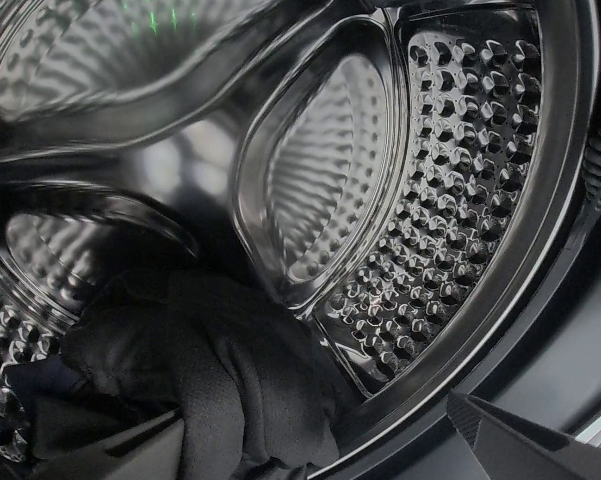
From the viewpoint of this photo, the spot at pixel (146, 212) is 7.7 in away.
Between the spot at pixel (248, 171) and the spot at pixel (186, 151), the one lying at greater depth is the spot at pixel (248, 171).
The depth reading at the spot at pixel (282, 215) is 10.2 in.
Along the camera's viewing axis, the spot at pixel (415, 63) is 7.8 in out.
